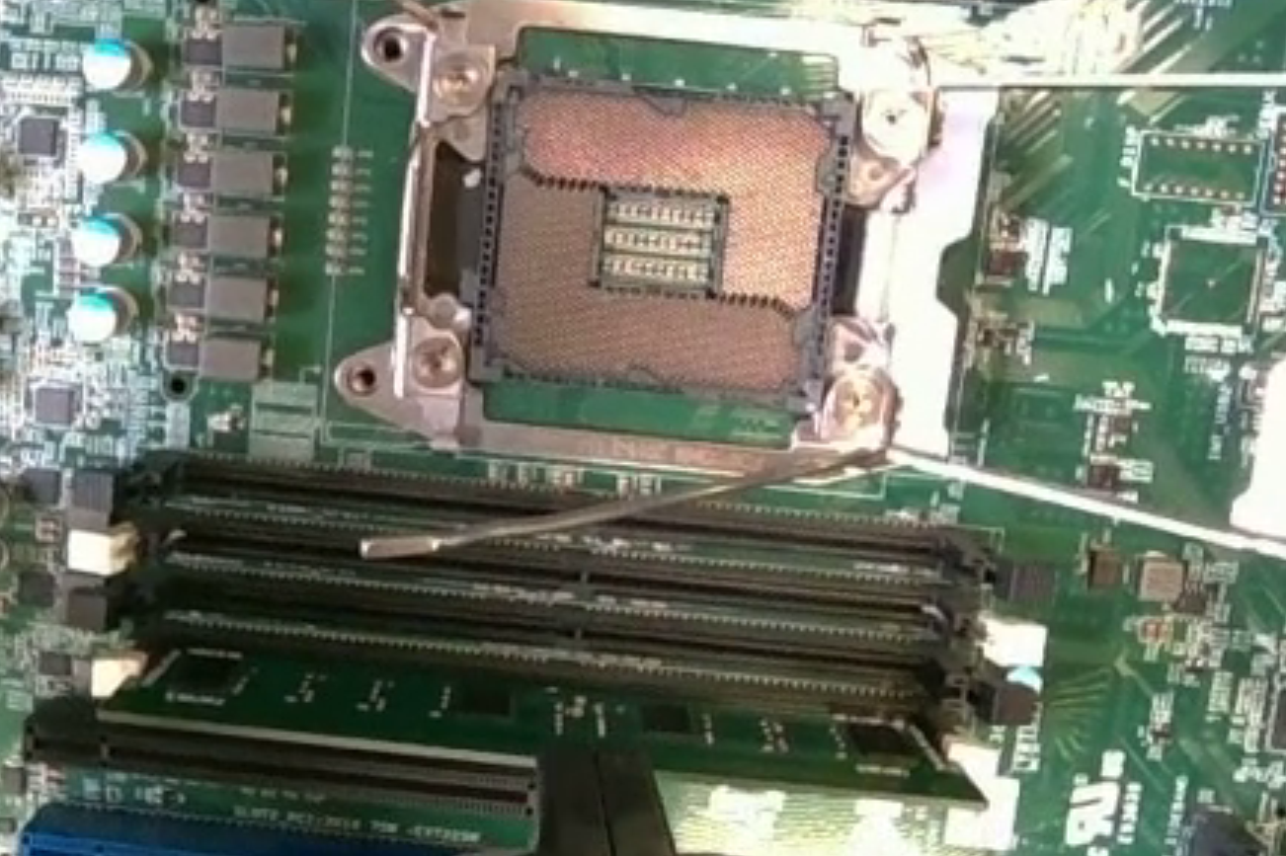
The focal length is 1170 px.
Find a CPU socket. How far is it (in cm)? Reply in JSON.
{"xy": [620, 247], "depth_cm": 19.6}
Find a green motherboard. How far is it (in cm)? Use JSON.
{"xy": [1171, 250], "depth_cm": 19.3}
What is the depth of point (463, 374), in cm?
19.5
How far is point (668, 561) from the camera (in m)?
0.201
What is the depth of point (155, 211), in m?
0.199
